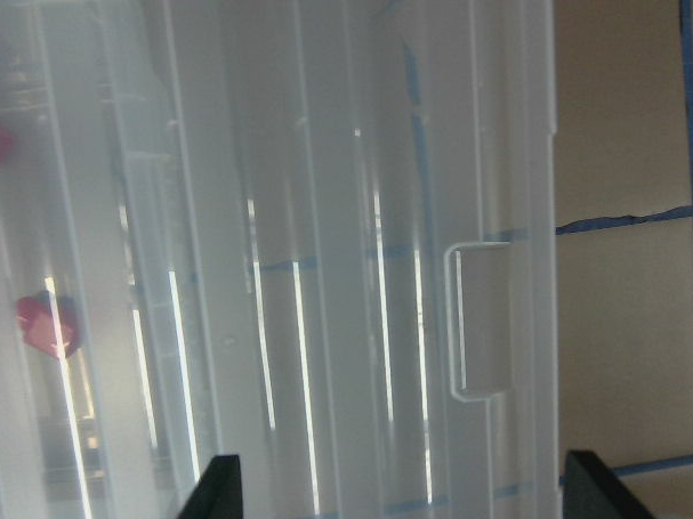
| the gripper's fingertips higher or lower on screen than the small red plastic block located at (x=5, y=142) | lower |
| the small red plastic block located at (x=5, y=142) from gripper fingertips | 0.429 m |
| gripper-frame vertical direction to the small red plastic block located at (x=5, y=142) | up |
